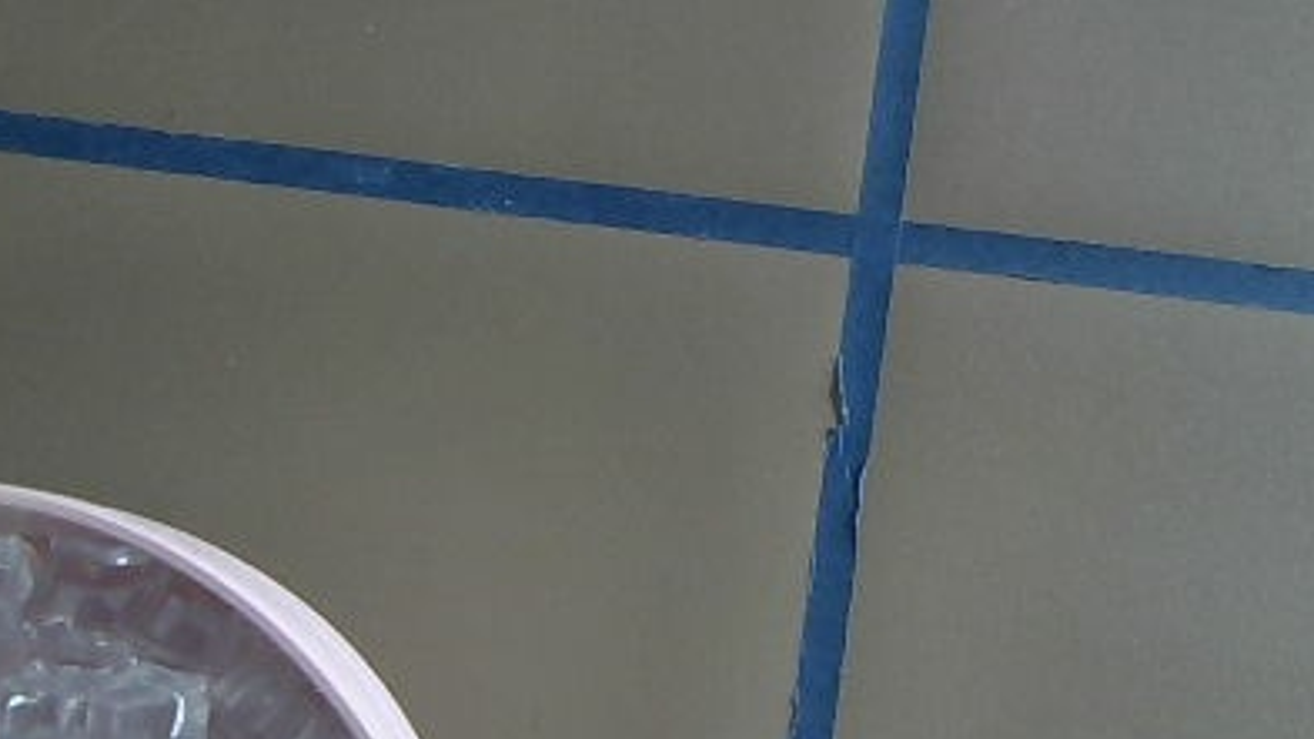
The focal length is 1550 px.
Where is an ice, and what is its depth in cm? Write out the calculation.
Position in the image: (145, 713)
Opposite edges: (81, 730), (205, 730)
Span in the image = 205 − 81 = 124 px
True span ≈ 2.5 cm
Depth = focal length × true span / span in the image = 1550 × 2.5 / 124 = 31.2 cm
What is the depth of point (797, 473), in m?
0.361
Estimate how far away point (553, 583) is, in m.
0.363
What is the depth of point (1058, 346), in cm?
35.8
